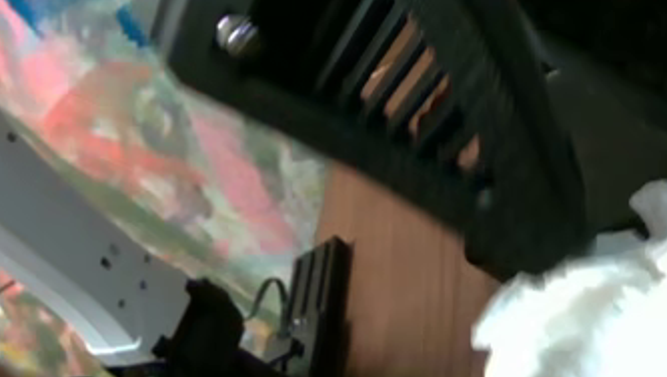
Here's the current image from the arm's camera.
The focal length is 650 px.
does the camera sit more than 300 cm from the spot at pixel (21, 337)
Reply YES or NO.

NO.

Between the spot at pixel (329, 33) and the spot at pixel (41, 245), how much farther out is the latter? Give it in cm.

28.2 cm.

Along the viewing direction, how far away is the spot at pixel (579, 367)? Give it in cm.

8.3 cm.

